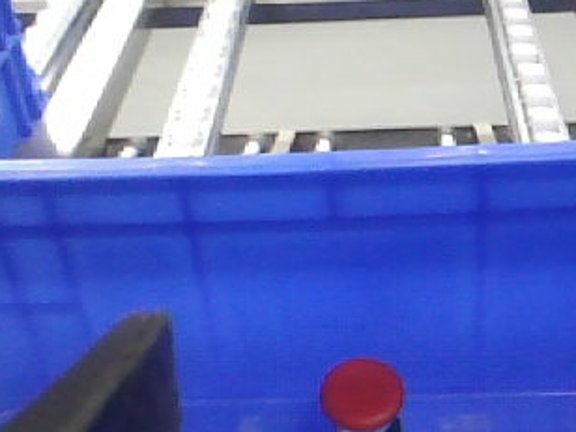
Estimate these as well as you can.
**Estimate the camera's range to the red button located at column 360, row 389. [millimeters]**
420 mm

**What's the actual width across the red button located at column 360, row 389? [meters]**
0.037 m

